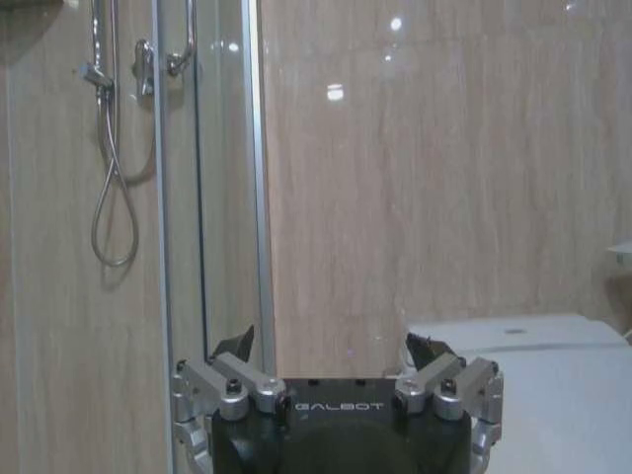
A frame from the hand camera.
Measured from the camera, the spot at (332, 207) is 37.9 in away.
The spot at (467, 204) appears at a camera distance of 36.8 in.
The picture puts the spot at (265, 257) at a depth of 38.1 in.
